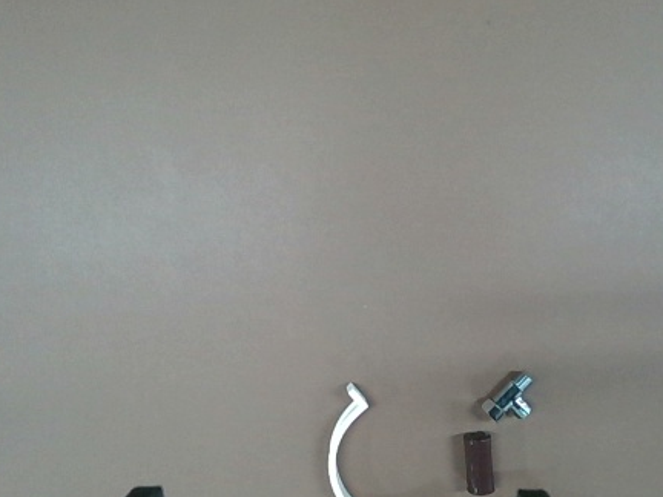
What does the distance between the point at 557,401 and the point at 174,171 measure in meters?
0.474

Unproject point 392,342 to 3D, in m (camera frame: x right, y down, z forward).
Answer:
(0.065, 0.100, 0.624)

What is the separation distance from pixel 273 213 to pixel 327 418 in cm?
22.3

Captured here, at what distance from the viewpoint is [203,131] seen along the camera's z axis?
63.3cm

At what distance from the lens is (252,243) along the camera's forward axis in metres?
0.631

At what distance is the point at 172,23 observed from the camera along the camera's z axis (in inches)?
24.99

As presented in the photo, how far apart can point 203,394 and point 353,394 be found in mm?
160

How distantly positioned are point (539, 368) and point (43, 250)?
536 mm

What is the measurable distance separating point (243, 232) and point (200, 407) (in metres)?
0.191

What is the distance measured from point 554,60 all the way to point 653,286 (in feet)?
0.857

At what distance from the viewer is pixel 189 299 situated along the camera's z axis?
634 mm

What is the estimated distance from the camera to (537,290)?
61.8 centimetres

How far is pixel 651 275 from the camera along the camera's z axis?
61.3cm

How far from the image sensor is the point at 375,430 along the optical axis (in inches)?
24.59

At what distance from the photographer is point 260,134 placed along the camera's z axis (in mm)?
631

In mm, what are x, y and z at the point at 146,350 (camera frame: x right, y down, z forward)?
(-194, 108, 635)

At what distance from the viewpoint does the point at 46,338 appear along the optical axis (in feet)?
2.098

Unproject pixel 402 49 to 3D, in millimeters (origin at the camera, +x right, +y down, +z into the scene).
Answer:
(74, -204, 625)
